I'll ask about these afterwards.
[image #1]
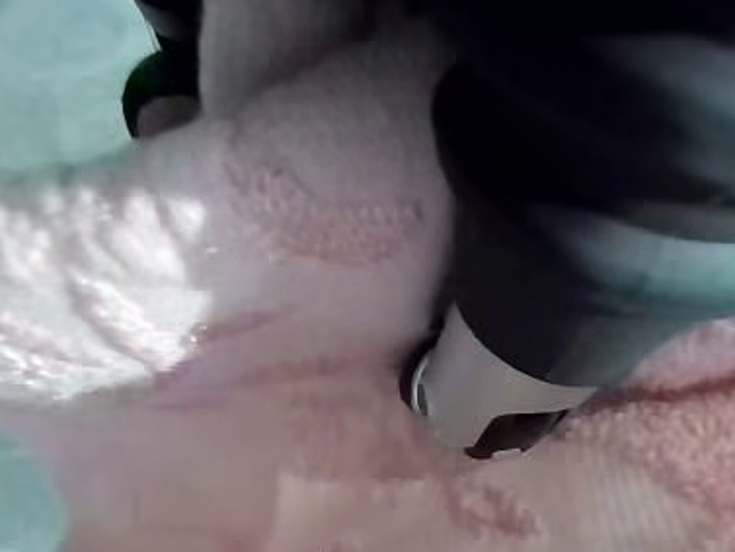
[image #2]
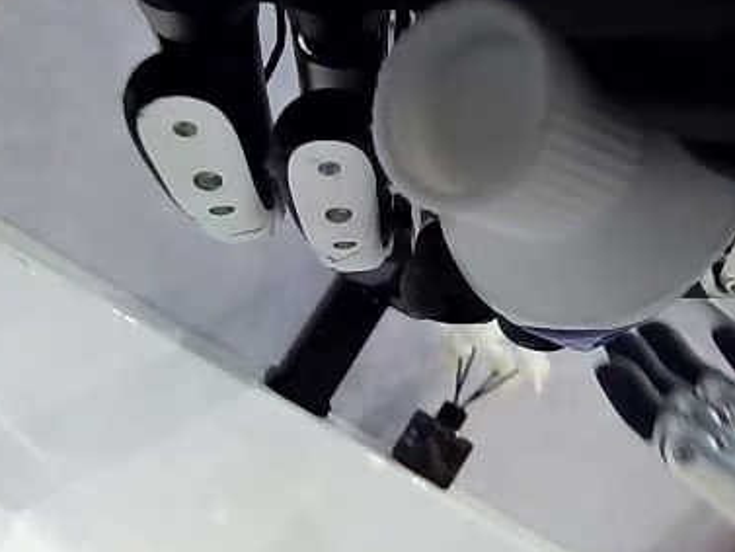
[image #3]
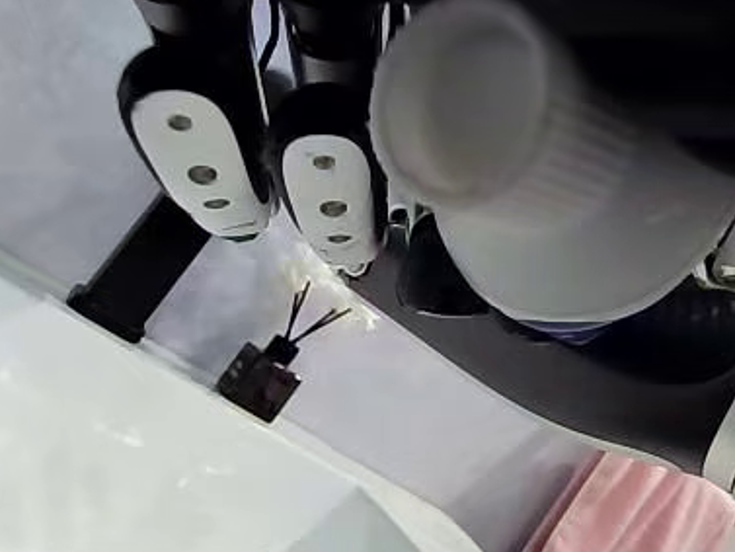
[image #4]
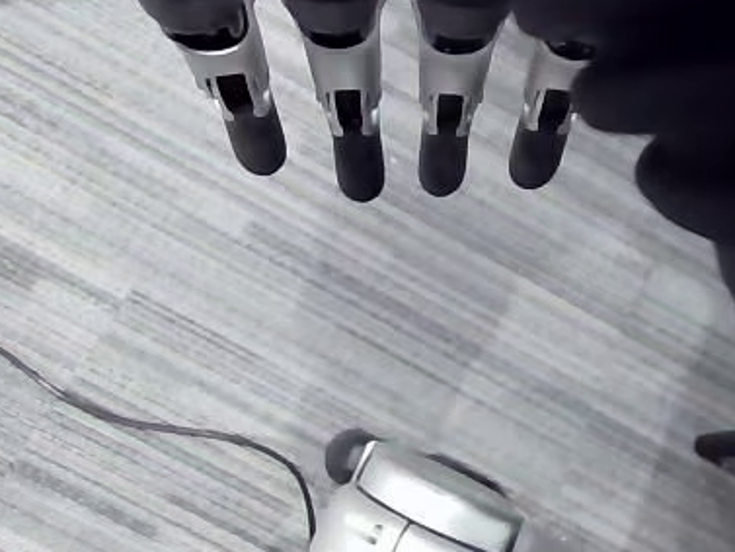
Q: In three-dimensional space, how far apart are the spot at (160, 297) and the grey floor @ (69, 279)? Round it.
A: ~3 inches.
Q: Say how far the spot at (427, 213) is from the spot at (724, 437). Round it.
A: ~16 inches.
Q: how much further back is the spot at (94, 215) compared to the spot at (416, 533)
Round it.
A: ~13 inches.
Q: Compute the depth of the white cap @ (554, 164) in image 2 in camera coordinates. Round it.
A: ~2 inches.
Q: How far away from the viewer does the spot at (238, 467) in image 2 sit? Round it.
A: ~14 inches.
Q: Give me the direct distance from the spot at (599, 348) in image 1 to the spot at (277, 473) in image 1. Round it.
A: ~5 inches.
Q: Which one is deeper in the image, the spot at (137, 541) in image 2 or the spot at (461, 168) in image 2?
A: The spot at (137, 541) in image 2.
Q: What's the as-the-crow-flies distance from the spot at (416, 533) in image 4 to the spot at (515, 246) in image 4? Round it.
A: ~15 inches.
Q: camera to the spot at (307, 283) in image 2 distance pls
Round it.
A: ~19 inches.
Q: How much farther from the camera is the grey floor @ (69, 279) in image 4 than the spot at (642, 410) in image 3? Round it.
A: 19 inches.
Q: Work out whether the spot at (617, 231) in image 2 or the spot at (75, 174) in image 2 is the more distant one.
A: The spot at (75, 174) in image 2.
